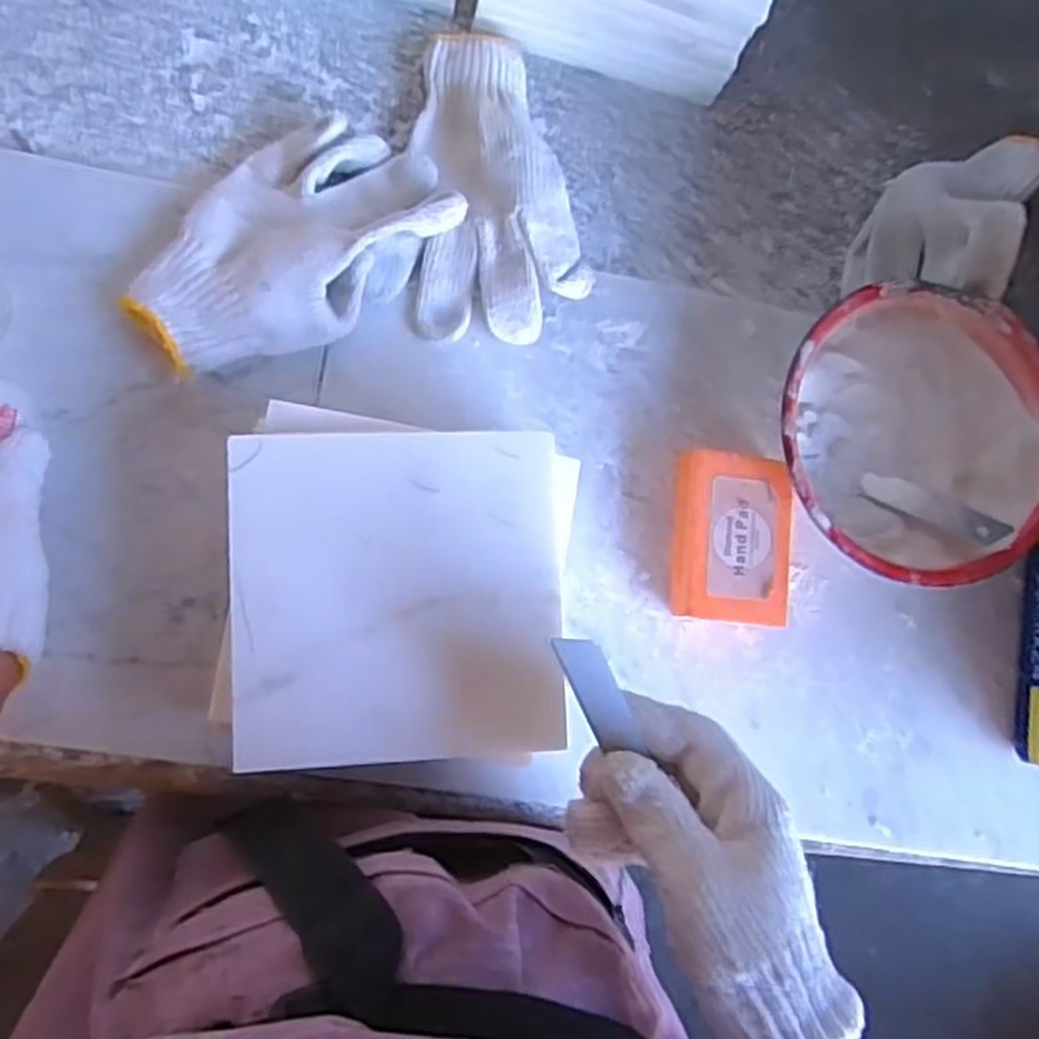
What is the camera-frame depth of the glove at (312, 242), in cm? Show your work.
Edges: (178, 372), (402, 155)
True size across the view ≈ 16.7 cm
Size in pixels = √((402 - 178)² + (372 - 155)²) = 312 px
Focal length ≈ 850 px
Depth = focal length × true size / size in pixels = 850 × 16.7 / 312 = 45.5 cm
